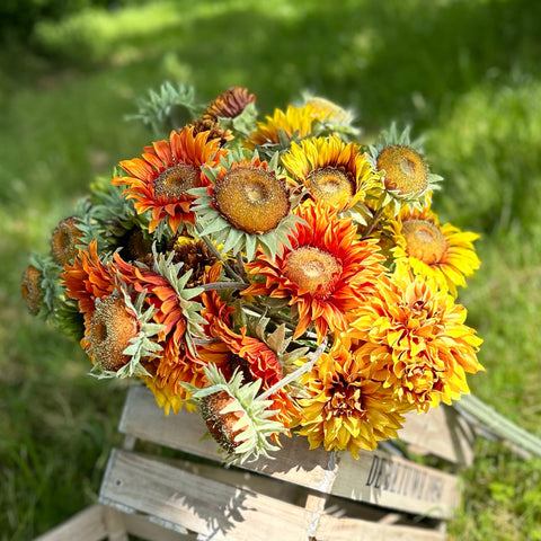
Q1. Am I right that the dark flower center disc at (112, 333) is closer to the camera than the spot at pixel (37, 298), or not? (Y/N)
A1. Y

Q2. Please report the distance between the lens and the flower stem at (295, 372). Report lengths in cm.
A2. Maybe 97.2 centimeters.

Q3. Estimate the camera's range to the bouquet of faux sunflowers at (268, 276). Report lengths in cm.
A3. Its depth is about 96.5 centimeters.

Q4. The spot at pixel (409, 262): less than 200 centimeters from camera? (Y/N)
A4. Y

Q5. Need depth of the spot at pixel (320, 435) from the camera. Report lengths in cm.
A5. It's roughly 104.5 centimeters from the lens.

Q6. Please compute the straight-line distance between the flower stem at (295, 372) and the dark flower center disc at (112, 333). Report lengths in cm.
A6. Straight line: 17.8 centimeters.

